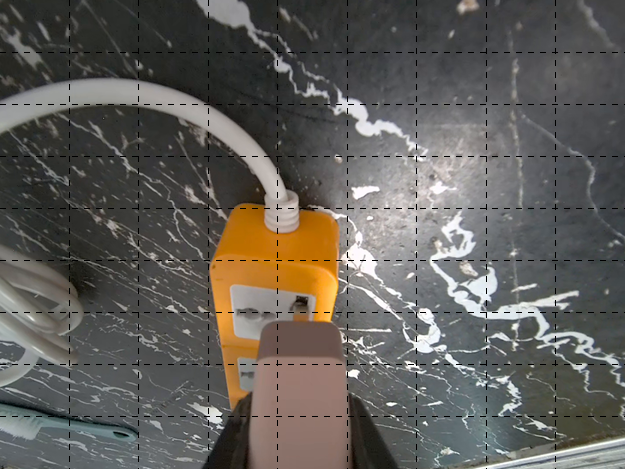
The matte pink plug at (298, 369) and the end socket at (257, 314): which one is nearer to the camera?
The matte pink plug.
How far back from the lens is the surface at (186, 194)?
0.124 meters.
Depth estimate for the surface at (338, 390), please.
0.083 meters.
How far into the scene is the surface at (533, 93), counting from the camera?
0.097 meters.
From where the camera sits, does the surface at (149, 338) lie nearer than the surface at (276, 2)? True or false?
False.
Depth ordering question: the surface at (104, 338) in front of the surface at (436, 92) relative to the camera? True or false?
False.
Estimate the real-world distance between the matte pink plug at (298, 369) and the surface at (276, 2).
0.099 meters.
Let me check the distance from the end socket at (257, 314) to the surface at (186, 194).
0.056 meters.
